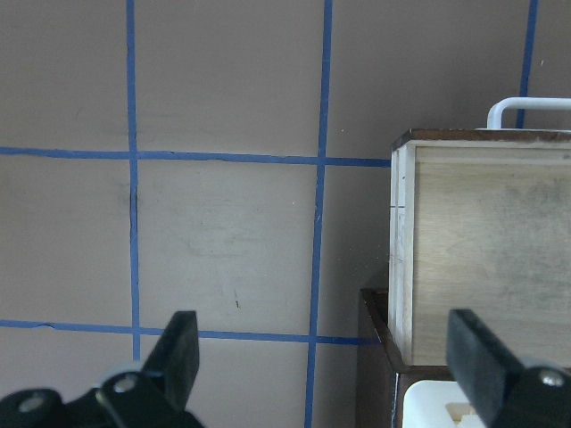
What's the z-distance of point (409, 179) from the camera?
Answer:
37.5cm
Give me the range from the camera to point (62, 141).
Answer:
52.5cm
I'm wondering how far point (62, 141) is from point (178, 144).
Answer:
14.8cm
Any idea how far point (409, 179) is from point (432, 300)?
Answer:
12.8cm
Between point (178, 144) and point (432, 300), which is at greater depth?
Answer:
point (178, 144)
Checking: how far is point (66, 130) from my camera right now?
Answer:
52.3cm
